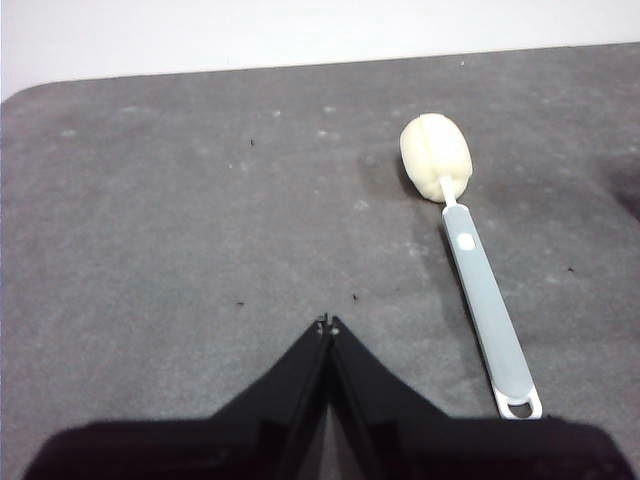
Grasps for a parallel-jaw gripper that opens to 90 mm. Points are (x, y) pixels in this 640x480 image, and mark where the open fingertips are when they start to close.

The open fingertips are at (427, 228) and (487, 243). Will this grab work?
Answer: Yes

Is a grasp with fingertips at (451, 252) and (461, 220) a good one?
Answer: No

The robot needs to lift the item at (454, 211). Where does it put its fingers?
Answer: [[421, 219], [472, 215]]

